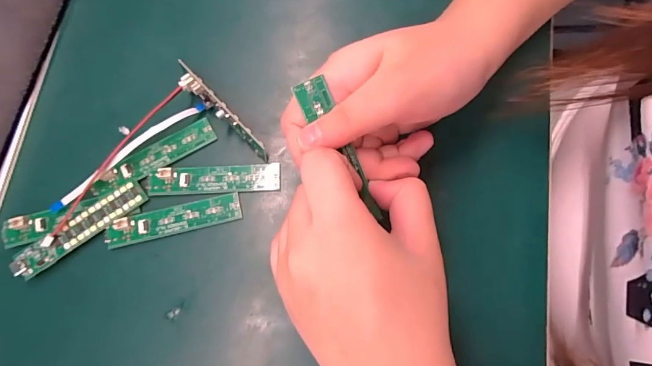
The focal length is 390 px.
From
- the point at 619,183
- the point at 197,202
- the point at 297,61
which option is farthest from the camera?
the point at 297,61

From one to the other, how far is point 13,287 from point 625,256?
0.34 m

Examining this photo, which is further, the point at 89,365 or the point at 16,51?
the point at 16,51

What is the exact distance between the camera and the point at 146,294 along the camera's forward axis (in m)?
0.24

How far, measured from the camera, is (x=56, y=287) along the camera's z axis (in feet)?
0.78

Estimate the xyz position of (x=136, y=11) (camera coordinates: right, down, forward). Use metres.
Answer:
(-0.137, -0.124, 0.290)

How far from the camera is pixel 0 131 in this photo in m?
0.26

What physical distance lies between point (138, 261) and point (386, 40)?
0.19m

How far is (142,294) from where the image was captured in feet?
0.78

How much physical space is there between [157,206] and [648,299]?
26.2 cm

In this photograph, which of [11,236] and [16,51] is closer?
[11,236]

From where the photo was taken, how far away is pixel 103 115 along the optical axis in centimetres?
26.7

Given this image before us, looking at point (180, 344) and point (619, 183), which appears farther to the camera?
point (180, 344)

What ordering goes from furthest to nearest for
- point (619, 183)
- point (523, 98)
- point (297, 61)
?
point (297, 61) > point (523, 98) > point (619, 183)

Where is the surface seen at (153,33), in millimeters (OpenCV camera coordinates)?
(-123, -107, 284)

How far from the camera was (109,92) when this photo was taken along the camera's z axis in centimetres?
27.2

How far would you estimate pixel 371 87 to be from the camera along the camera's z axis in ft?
0.61

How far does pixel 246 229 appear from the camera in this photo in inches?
9.76

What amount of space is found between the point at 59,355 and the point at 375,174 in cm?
21.3

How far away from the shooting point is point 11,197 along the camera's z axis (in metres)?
0.25

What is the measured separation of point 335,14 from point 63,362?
0.28m

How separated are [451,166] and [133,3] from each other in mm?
253

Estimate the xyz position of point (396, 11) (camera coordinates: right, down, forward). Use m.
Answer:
(0.051, -0.124, 0.287)
